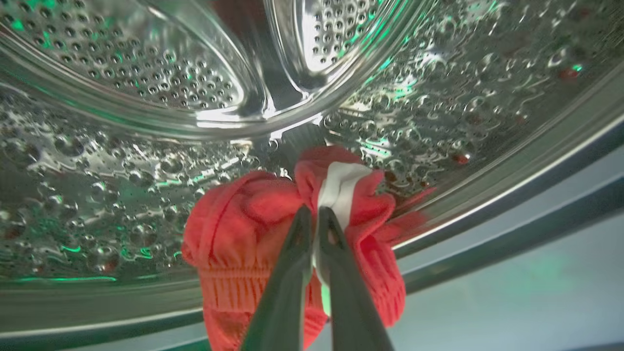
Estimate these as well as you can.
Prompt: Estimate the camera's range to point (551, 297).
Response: 15.1 inches

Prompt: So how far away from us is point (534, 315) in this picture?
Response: 14.7 inches

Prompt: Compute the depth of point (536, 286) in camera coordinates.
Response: 15.4 inches

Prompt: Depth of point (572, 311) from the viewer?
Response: 14.7 inches

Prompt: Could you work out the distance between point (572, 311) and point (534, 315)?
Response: 2.8 inches

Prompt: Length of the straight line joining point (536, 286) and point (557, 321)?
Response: 2.3 inches

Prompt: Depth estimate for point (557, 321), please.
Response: 14.5 inches

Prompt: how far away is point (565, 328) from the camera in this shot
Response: 14.3 inches

